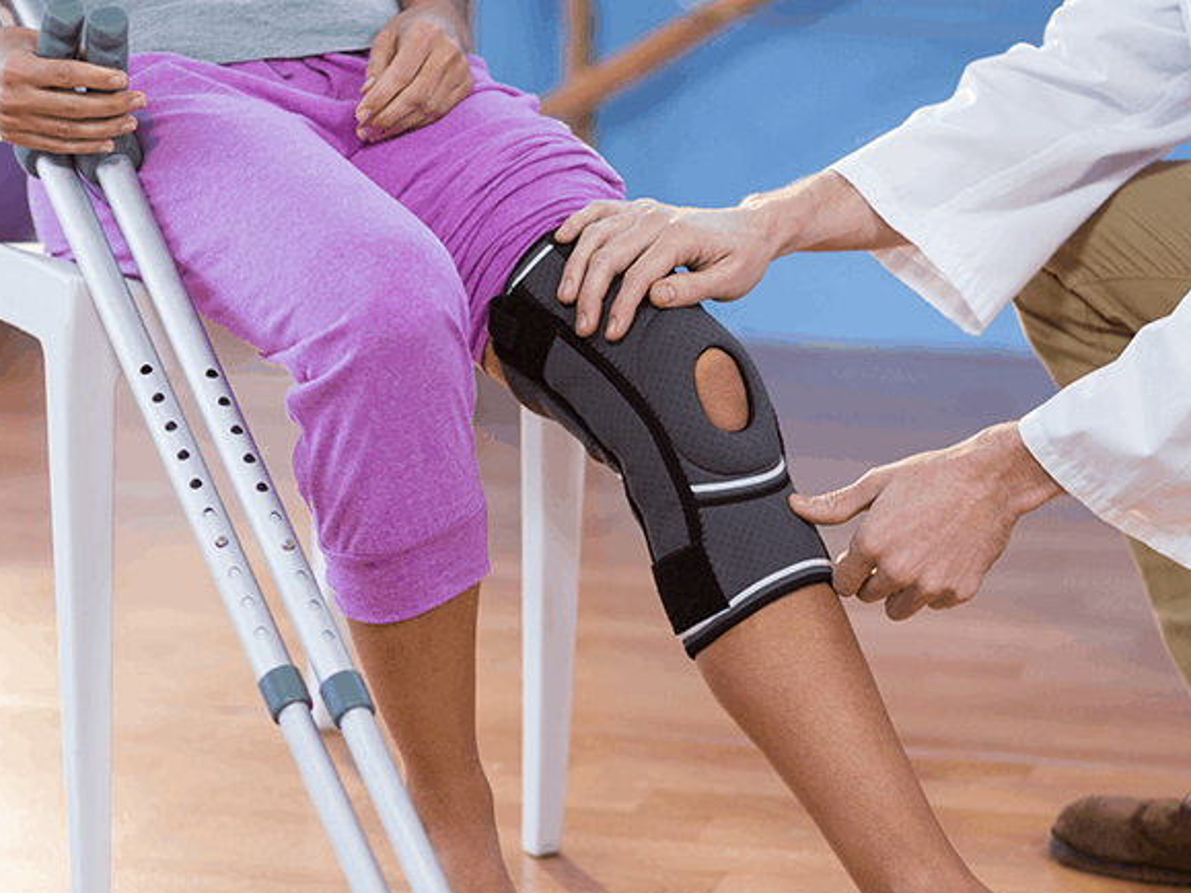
[request] Based on this photo, what's the distance between the brown leather shoe @ (1148, 832) and the chair leg @ (85, 597)?
A. 0.61 metres
B. 2.05 metres
C. 0.92 metres
D. 1.37 metres
[reply] C. 0.92 metres
[request] What distance is the chair leg @ (85, 597) from the camera at?
A. 1.21 metres
B. 2.21 metres
[reply] B. 2.21 metres
[request] Distance from camera to the brown leather shoe @ (1148, 832): does it exceed 1 metre?
A. Yes
B. No
[reply] A. Yes
[request] Find the distance between the black knee support wrap and the camera.
A. 5.90 metres
B. 3.47 metres
C. 1.20 metres
D. 2.04 metres
[reply] D. 2.04 metres
[request] The spot at pixel (153, 710) and the spot at pixel (81, 204): which is further from the camera?
A. the spot at pixel (81, 204)
B. the spot at pixel (153, 710)
[reply] B. the spot at pixel (153, 710)
[request] Please report the distance between the lens and the crutch shaft @ (309, 616).
A. 1.97 metres
B. 1.14 metres
[reply] A. 1.97 metres
